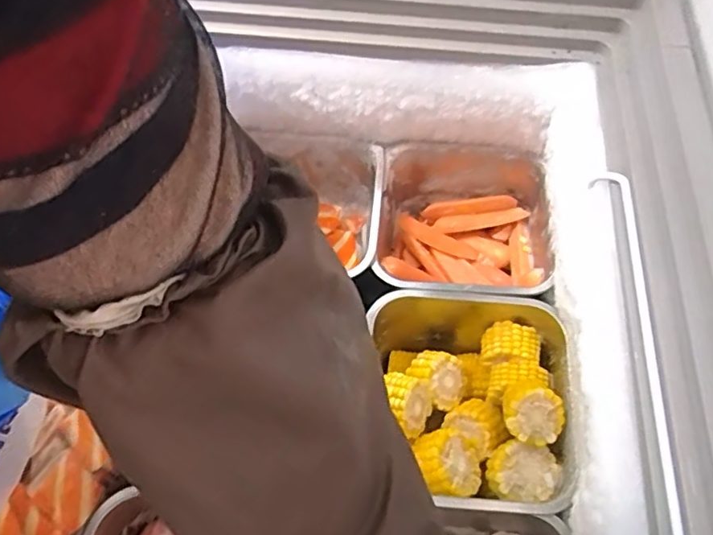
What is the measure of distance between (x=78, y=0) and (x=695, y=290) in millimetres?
349

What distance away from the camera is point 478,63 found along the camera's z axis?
517 millimetres

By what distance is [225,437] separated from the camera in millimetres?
220

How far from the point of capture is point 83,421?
1.439 ft

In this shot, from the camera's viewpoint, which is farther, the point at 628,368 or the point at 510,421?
the point at 510,421

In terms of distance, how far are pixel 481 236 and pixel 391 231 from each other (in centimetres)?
9.8

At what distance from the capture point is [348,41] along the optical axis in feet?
1.758

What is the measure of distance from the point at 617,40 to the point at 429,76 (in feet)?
0.533

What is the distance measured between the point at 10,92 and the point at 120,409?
107mm

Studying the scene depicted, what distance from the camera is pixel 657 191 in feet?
1.302

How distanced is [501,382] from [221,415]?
0.330 metres

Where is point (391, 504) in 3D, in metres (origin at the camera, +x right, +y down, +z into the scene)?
(0.016, 0.107, 0.274)

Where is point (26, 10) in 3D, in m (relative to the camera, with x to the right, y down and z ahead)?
(-0.076, -0.060, 0.147)

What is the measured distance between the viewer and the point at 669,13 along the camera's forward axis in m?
0.463

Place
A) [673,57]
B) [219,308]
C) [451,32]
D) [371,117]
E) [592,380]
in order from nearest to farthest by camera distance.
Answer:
[219,308]
[592,380]
[673,57]
[451,32]
[371,117]

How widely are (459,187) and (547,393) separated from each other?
10.75 inches

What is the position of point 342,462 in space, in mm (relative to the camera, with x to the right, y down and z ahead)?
(-5, 78, 245)

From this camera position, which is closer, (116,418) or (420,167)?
(116,418)

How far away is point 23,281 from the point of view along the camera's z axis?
0.628ft

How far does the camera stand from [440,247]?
0.630 meters

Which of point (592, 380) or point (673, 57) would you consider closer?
point (592, 380)

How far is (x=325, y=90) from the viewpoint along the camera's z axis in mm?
554

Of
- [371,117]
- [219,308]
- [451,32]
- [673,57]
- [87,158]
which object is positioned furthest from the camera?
[371,117]
